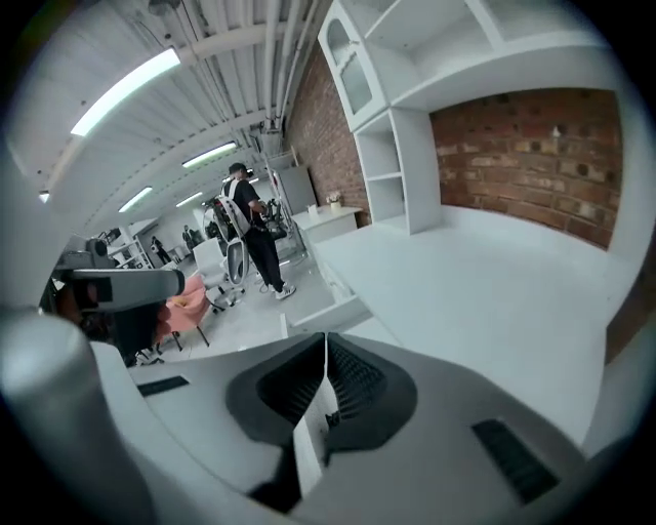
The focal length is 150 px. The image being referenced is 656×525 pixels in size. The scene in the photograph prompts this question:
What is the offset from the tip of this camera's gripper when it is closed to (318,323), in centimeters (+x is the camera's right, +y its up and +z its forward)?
(-2.5, -14.4, 34.0)

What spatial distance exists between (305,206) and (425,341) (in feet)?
9.008

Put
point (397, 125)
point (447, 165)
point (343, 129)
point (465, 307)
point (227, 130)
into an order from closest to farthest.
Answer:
point (465, 307) < point (397, 125) < point (447, 165) < point (343, 129) < point (227, 130)

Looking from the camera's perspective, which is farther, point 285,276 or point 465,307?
point 285,276

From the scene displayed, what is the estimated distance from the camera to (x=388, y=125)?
55.6 cm

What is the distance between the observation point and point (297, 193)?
2.553 metres

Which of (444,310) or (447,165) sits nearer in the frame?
(444,310)

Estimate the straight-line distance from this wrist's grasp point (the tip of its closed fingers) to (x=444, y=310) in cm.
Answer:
30.0

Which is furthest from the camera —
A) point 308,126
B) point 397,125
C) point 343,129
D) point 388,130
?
point 308,126

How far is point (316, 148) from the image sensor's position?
6.214 feet

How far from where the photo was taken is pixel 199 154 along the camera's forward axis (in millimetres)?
2331

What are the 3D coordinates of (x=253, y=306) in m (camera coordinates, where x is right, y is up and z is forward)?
(-0.949, -0.600, 1.795)

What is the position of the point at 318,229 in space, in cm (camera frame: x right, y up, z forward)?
(-9.6, 26.6, 137.6)

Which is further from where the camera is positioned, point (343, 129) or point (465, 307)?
point (343, 129)

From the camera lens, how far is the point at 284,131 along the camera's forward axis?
114.99 inches

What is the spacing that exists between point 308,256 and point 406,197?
2.231 m

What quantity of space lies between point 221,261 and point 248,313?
2.534 ft

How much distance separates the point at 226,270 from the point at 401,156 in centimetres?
211.3

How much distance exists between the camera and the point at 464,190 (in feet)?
1.759

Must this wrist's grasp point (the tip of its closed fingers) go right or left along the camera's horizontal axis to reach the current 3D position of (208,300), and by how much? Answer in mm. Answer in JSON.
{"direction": "left", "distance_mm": 1418}

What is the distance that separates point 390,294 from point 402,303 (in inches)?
1.59

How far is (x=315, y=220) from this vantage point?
1.518 metres

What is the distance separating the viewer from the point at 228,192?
1301 millimetres

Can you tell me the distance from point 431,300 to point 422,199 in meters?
0.465

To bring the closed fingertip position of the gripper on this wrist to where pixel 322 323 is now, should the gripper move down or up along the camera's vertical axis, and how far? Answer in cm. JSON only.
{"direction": "down", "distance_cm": 14.5}

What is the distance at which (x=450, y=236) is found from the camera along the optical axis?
1.645 feet

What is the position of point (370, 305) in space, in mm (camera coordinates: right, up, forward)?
(98, -110, 350)
